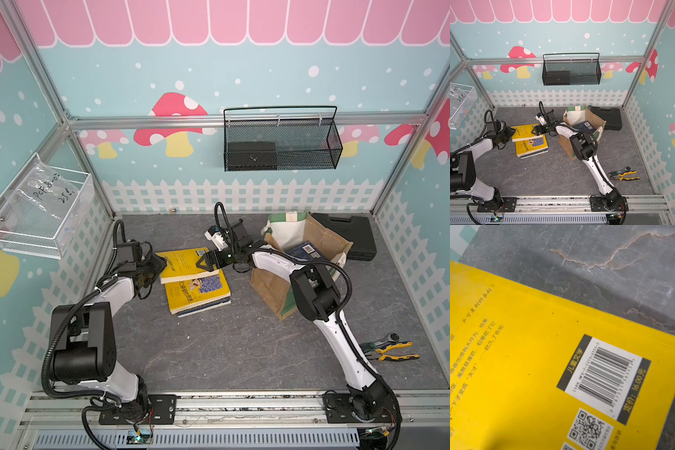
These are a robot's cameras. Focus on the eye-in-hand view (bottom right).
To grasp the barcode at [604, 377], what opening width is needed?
roughly 1.9 centimetres
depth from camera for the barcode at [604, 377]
Estimated at 9.7 centimetres.
